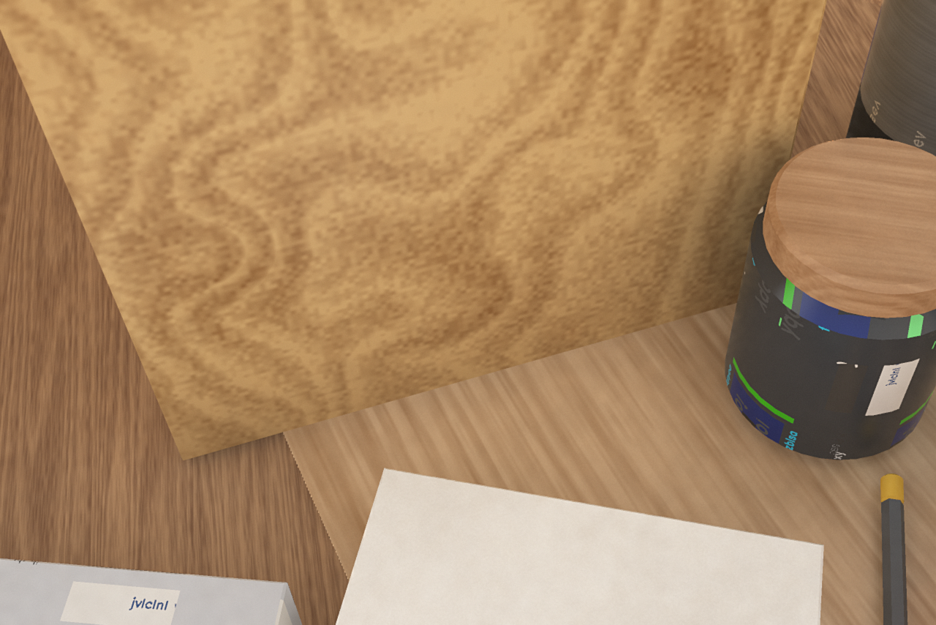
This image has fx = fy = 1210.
Euclidean the jar near column 839, row 301–the spot at pixel column 257, row 531 (inches)	8.2
est. distance the spot at pixel column 155, row 43 to the spot at pixel column 532, row 487 (inches)	8.0
which nearer the jar near column 839, row 301 vs the spot at pixel column 155, row 43	spot at pixel column 155, row 43
the spot at pixel column 265, row 287 to the spot at pixel column 438, row 253 dist (inches)	2.2
